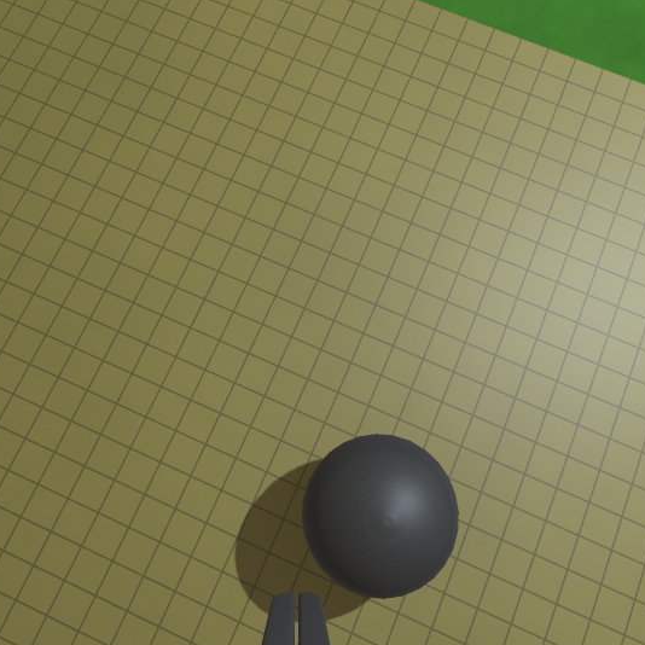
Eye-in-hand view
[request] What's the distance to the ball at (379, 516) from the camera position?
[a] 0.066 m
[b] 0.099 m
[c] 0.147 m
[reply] [c]
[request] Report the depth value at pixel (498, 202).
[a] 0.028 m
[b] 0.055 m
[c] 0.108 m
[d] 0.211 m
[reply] [d]
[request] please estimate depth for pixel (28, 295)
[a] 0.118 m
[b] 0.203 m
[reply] [b]
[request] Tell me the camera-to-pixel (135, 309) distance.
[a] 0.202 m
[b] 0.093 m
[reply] [a]
